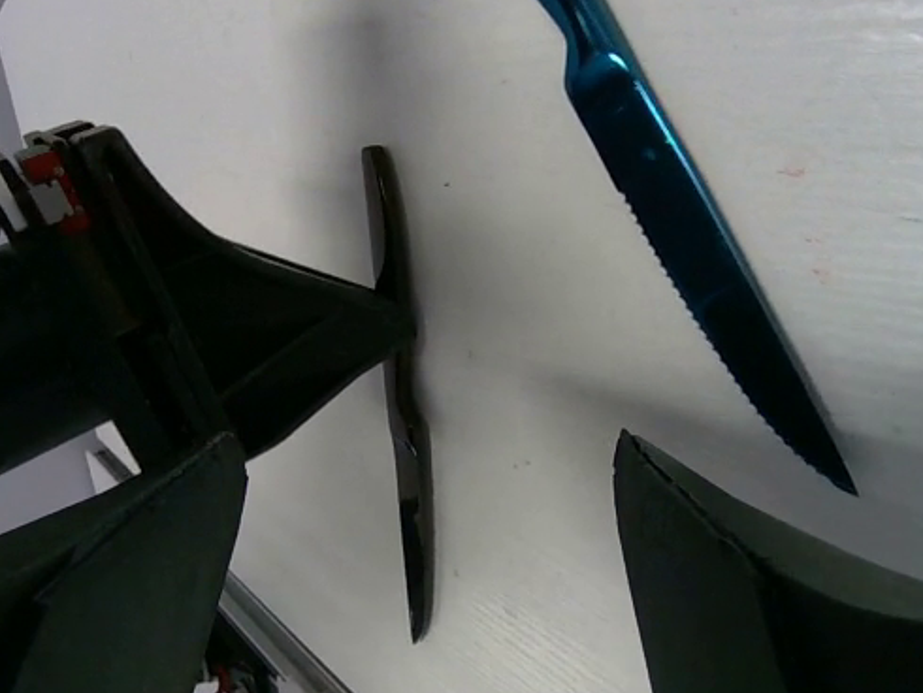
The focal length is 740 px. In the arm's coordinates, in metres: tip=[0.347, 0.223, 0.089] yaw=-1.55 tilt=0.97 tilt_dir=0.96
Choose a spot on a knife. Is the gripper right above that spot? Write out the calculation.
Knife: pixel (650, 166)
Going straight down, the gripper lands at: (652, 365)
Offset right in the image: about -0.004 m
Offset up in the image: about 0.051 m
Image right, in the arm's axes = (cos(yaw), sin(yaw)) = (cos(-1.55), sin(-1.55)) = (0.021, -1.000)
Image up, in the arm's axes = (-sin(yaw), cos(yaw)) = (1.000, 0.021)
Move = offset right * image right + offset up * image up = -0.004 * (0.021, -1.000) + 0.051 * (1.000, 0.021) = (0.051, 0.005) m
Goal = tip + move = (0.347, 0.223) + (0.051, 0.005) = (0.398, 0.228) m
Length of the move = sqrt(0.051^2 + 0.005^2) = 0.051 m
Lined up (within 0.02 m)? 0.051 >= 0.02, so no
